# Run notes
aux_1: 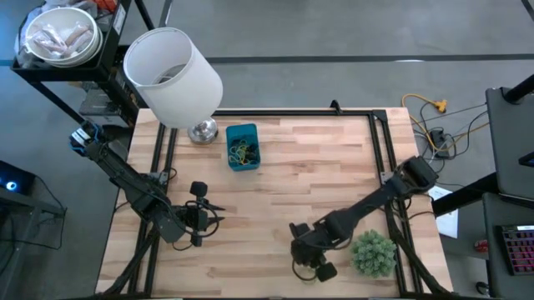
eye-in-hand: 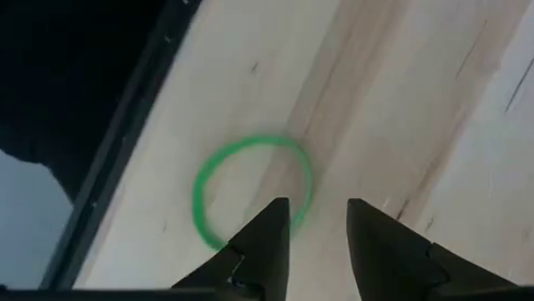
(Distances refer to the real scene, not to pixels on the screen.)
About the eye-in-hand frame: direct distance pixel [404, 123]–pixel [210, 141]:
92 millimetres.
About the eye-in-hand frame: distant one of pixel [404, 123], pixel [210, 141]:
Pixel [210, 141].
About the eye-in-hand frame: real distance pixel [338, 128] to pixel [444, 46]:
57 millimetres.
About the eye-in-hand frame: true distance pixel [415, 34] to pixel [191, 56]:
109 millimetres.
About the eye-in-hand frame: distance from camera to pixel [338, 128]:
160 millimetres.
